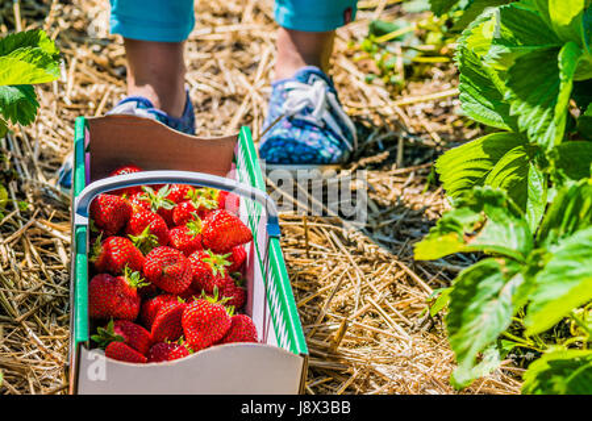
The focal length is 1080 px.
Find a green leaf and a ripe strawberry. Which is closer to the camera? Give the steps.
Green leaf: pixel (480, 311), depth ≈ 78.3 cm
Ripe strawberry: pixel (124, 336), depth ≈ 89.8 cm
Comparison: 78.3 < 89.8
Closer: green leaf
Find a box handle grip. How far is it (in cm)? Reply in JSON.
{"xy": [174, 179], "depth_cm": 91.1}
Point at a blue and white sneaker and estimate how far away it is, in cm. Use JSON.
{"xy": [141, 112], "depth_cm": 116.7}
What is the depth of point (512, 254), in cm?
78.6
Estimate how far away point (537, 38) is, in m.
0.87
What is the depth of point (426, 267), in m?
1.13
